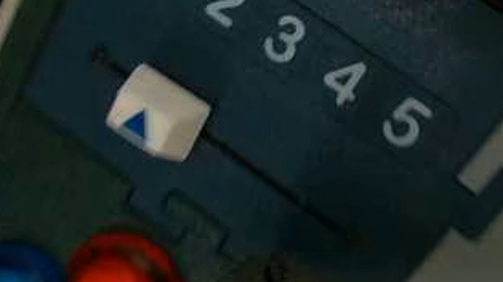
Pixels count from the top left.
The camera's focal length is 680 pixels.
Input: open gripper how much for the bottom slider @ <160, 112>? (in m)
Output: roughly 0.021 m
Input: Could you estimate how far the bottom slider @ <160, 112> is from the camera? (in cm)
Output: roughly 14.2 cm
